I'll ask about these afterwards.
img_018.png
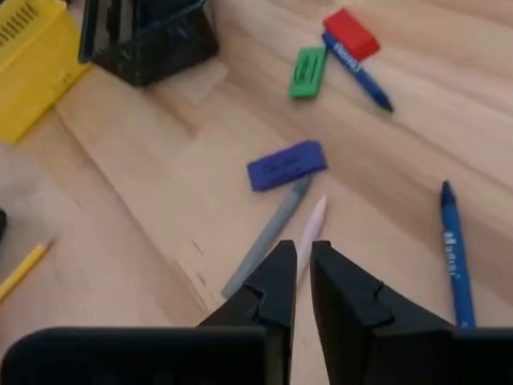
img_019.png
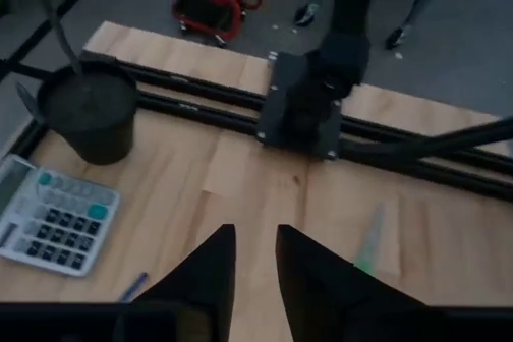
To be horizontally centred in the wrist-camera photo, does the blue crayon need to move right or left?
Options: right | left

right

